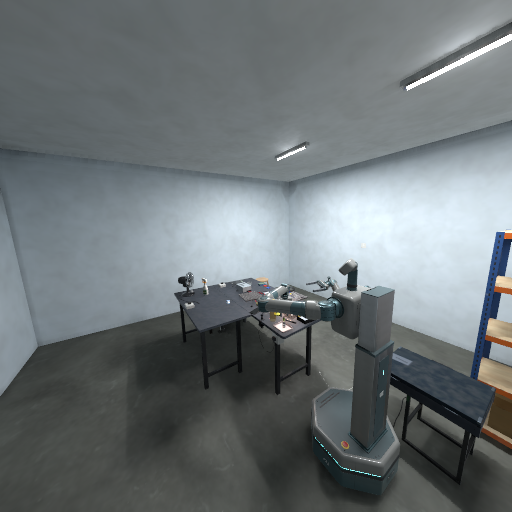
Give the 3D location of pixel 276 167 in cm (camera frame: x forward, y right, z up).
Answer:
(363.0, 38.0, 164.0)

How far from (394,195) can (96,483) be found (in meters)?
4.419

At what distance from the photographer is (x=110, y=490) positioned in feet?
4.212

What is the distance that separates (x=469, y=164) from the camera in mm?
2354

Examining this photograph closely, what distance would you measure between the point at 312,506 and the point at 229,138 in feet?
10.513

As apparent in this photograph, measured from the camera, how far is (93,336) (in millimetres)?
3089

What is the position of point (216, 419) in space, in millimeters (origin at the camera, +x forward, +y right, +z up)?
(1731, -349, -1445)

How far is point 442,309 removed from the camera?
271.5 centimetres

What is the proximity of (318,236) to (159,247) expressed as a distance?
128.40 inches

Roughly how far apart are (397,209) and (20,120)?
458.3 centimetres

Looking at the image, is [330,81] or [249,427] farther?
[249,427]

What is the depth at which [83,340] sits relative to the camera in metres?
2.987

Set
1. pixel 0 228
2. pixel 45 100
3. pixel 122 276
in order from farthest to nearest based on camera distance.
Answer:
pixel 122 276, pixel 0 228, pixel 45 100

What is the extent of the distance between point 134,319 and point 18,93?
3.123 metres

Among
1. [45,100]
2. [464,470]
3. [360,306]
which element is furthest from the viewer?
[45,100]

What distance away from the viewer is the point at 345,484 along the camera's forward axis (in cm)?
123.9

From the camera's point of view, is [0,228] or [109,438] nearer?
[109,438]

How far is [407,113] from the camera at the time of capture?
188.1 centimetres

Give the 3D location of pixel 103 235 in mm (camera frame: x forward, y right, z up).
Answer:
(3102, -2415, 325)

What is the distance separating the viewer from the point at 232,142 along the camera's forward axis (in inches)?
96.52

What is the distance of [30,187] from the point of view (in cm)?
262.1

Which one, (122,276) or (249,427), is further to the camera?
(122,276)

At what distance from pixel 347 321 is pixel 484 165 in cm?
272.9
